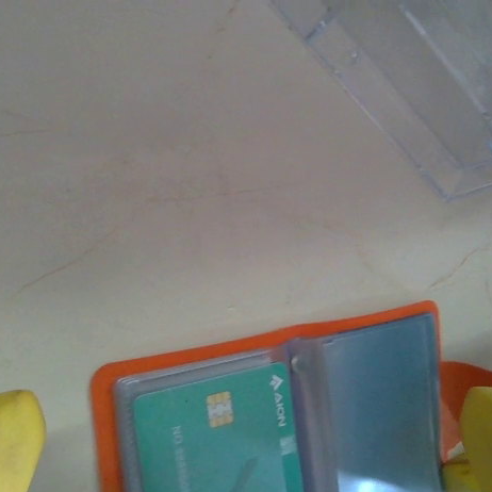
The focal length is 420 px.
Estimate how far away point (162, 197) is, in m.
0.147
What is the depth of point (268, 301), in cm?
16.1
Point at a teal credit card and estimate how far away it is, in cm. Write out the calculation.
Location: (215, 437)
Opposite edges: (139, 456), (294, 436)
Apparent size = sqrt((294 - 139)^2 + (456 - 436)^2) = 156 px
Actual size: about 5.4 cm
Distance from the camera = focal length * actual size / apparent size = 420 * 5.4 / 156 = 14.5 cm
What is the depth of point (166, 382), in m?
0.138
